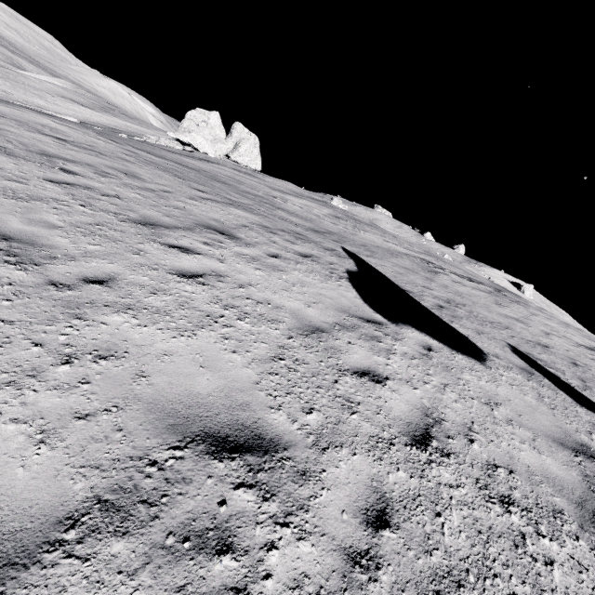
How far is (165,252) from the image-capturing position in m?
5.36

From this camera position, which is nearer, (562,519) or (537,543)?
(537,543)

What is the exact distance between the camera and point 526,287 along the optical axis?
70.8m

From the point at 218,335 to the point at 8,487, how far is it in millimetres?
2278

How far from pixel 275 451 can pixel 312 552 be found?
78 centimetres

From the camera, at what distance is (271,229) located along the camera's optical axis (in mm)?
9945

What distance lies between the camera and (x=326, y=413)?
3.37 m

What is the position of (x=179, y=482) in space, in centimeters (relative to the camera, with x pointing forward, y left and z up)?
(219, 86, -136)

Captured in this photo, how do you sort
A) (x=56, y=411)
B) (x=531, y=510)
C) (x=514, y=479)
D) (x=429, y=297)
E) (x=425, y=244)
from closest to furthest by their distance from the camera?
(x=56, y=411), (x=531, y=510), (x=514, y=479), (x=429, y=297), (x=425, y=244)

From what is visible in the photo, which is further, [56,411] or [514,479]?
[514,479]

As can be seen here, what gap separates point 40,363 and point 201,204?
742 cm

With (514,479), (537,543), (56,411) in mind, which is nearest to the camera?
(56,411)

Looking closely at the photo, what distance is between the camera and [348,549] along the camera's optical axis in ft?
7.28

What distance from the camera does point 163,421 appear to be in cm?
255

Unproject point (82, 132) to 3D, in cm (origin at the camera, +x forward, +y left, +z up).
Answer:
(1159, 838, 643)

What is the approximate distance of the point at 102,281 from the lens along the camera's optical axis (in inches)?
154

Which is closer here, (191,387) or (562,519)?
(191,387)

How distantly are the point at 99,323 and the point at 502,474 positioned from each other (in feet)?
16.5

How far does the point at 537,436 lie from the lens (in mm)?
4703

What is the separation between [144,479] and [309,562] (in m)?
1.29

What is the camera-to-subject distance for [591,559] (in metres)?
3.00

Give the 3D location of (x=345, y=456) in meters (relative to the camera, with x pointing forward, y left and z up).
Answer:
(2.94, -0.47, -1.58)

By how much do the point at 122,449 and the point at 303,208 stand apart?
16865 mm
